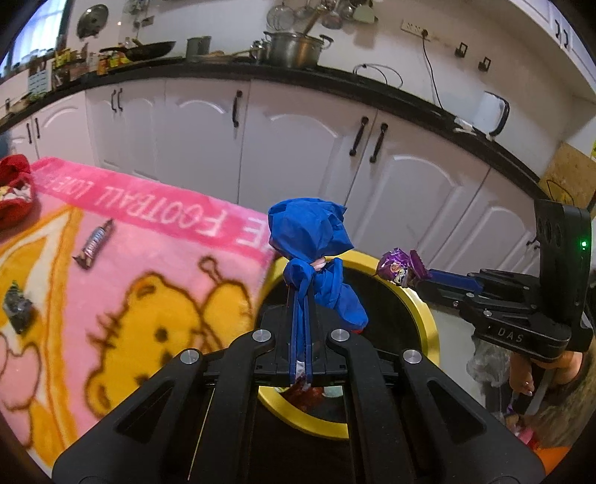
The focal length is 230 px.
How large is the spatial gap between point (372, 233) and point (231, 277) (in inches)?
25.73

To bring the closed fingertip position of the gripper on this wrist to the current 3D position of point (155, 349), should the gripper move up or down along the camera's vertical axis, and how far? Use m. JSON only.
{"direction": "down", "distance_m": 0.060}

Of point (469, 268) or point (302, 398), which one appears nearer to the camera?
point (302, 398)

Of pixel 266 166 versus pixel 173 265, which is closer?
pixel 173 265

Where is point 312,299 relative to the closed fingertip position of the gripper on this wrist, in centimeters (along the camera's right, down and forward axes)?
(0.7, -0.6, -2.6)

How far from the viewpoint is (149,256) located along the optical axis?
21.7 cm

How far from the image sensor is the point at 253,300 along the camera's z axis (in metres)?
0.22

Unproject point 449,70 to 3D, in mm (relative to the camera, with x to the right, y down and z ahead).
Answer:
(729, -800, 695)

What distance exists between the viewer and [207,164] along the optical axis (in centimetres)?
82.0

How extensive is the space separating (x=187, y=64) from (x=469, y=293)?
935 millimetres

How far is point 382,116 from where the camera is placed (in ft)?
1.78

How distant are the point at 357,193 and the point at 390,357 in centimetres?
68.6

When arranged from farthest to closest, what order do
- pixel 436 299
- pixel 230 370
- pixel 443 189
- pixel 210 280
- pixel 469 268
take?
1. pixel 469 268
2. pixel 443 189
3. pixel 210 280
4. pixel 436 299
5. pixel 230 370

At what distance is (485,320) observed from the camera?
0.356 ft

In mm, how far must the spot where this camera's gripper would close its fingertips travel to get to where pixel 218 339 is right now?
96

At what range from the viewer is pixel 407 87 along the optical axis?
853mm

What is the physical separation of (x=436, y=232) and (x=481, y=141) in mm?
355

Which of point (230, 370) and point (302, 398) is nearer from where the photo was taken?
point (230, 370)

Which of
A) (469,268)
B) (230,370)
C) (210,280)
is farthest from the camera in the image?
(469,268)

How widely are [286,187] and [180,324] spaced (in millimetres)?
663

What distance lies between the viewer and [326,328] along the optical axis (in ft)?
0.28

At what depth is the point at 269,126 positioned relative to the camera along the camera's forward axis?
0.66 meters

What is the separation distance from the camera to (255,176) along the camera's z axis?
79.5cm

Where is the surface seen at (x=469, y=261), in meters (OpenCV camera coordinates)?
(0.669, 0.098, 0.712)

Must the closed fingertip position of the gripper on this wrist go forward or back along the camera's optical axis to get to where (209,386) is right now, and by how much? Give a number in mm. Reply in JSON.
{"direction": "back", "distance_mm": 67}

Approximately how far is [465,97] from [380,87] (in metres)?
0.47

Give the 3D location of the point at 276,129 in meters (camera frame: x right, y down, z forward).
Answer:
(-0.068, -0.337, 0.662)
